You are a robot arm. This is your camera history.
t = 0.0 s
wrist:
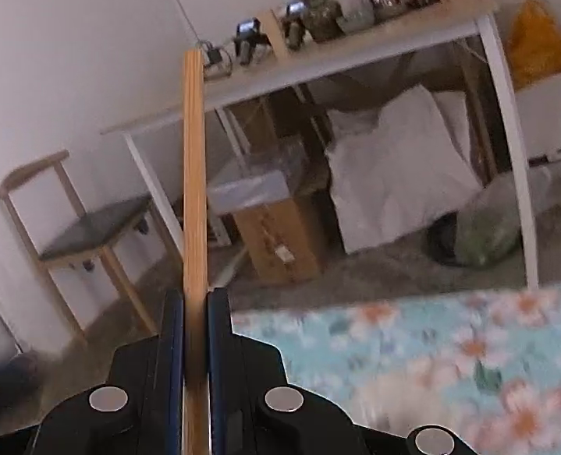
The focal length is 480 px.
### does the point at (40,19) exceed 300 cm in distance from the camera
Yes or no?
No

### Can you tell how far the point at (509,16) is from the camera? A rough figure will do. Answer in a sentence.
The point at (509,16) lies at roughly 168 cm from the camera.

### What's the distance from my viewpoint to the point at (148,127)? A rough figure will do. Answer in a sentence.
The depth of the point at (148,127) is 130 cm.

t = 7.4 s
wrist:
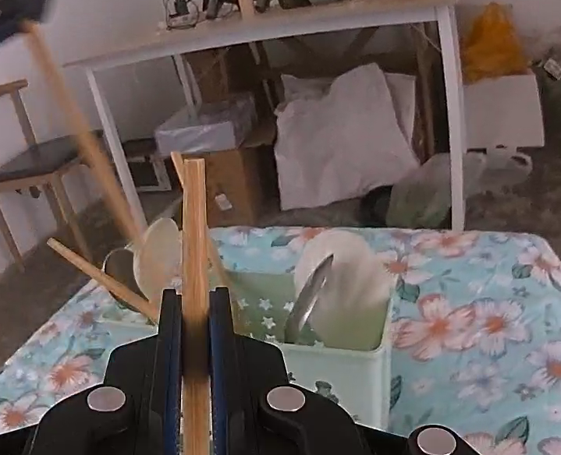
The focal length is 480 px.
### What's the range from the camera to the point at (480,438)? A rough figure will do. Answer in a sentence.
The point at (480,438) lies at roughly 29 cm from the camera.

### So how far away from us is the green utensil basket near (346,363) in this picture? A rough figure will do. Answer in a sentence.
Relative to the camera, the green utensil basket near (346,363) sits at a depth of 23 cm.

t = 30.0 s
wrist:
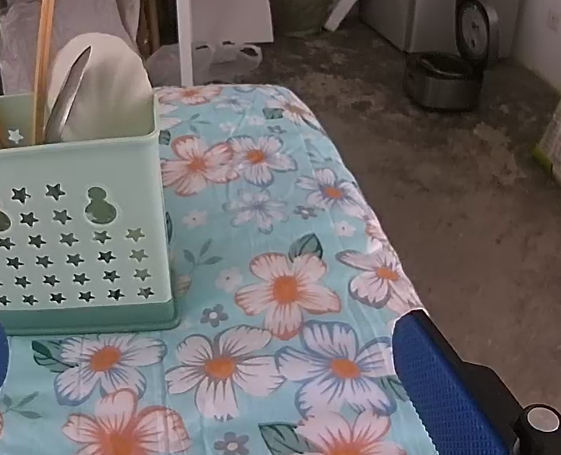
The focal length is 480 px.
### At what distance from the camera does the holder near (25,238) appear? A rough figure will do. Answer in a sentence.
The depth of the holder near (25,238) is 21 cm.

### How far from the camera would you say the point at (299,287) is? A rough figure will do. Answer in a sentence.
From where the picture was taken, the point at (299,287) is about 31 cm away.

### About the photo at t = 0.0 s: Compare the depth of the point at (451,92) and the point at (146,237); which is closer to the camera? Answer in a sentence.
Out of the point at (451,92) and the point at (146,237), closest to the camera is the point at (451,92).

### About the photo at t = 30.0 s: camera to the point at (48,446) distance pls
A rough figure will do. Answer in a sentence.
The point at (48,446) is at a depth of 21 cm.

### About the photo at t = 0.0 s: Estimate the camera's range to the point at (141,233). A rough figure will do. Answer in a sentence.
The distance between the lens and the point at (141,233) is 198 cm.

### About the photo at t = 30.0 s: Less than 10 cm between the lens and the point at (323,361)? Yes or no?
No

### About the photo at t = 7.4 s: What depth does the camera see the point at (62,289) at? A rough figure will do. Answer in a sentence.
Measured from the camera, the point at (62,289) is 146 cm away.

